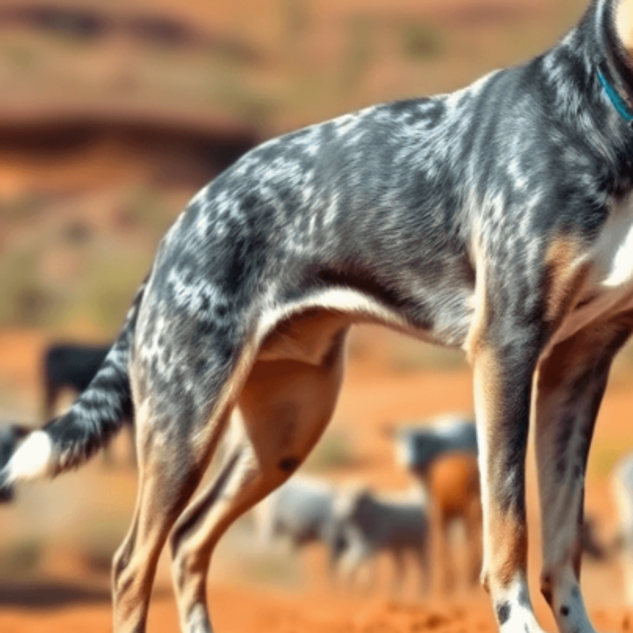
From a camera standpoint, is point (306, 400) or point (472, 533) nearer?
point (306, 400)

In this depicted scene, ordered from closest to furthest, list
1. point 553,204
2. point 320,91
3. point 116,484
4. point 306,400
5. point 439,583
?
point 553,204 → point 306,400 → point 439,583 → point 116,484 → point 320,91

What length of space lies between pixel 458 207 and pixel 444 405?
15.4m

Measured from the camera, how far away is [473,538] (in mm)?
14176

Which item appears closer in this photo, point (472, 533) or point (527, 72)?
point (527, 72)

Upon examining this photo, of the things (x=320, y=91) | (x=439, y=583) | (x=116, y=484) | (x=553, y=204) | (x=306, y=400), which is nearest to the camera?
(x=553, y=204)

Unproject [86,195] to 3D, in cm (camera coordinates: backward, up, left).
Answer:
(-4516, 295, 556)

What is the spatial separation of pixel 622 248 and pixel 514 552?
1.08 metres

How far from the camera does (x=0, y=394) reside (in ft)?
69.5

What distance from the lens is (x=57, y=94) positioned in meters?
50.0

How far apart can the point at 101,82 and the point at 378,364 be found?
90.7 ft

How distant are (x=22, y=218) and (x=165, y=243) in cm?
3584

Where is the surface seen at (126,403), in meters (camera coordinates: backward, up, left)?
(-7.40, -0.34, 0.75)

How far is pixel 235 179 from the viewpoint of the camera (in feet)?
23.1

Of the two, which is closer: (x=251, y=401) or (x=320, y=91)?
(x=251, y=401)

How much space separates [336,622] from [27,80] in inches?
1664

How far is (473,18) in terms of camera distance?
194 ft

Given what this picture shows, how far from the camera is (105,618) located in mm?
11663

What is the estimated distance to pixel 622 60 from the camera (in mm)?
6173

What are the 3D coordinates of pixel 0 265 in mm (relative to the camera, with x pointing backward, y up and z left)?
(-32708, 900, 5507)

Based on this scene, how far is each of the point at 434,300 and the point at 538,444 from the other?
65cm

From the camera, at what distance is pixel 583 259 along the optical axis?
6044 mm

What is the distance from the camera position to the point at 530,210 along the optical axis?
6122 millimetres
